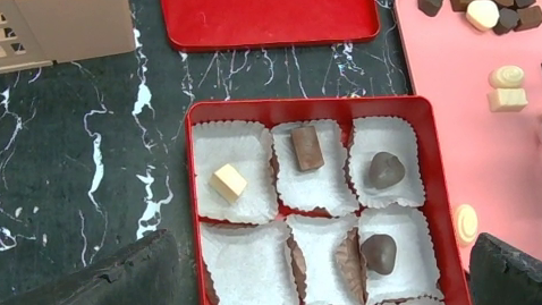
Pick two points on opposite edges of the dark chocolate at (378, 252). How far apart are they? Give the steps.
Physical size ≈ 3.2 cm
Edges: (378, 234), (378, 273)
Size in the image = 273 − 234 = 39 px
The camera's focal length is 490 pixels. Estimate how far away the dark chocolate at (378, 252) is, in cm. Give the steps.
Depth = focal length × physical size / size in the image = 490 × 3.2 / 39 = 40.2 cm
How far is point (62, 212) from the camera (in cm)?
37.0
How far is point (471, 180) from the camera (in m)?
0.47
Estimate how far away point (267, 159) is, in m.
0.41
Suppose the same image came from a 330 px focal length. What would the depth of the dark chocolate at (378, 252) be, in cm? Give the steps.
Depth = focal length × physical size / size in the image = 330 × 3.2 / 39 = 27.1 cm
